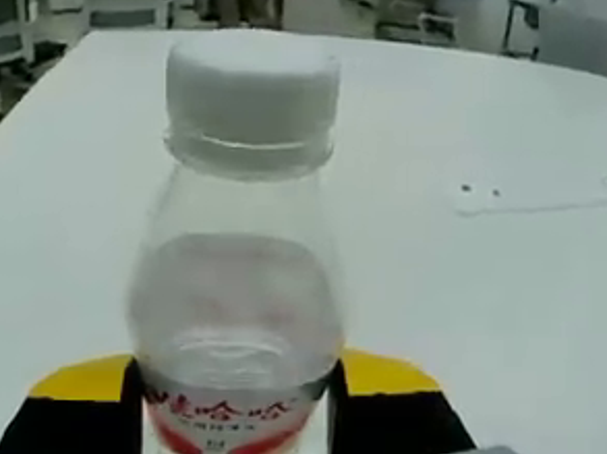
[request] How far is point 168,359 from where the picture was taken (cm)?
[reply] 9.0cm
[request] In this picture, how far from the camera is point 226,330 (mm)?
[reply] 86mm
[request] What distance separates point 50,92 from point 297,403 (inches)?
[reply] 22.0in
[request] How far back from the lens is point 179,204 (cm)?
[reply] 8.2cm
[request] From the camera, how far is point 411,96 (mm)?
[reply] 598mm
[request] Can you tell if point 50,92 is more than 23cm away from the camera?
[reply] yes
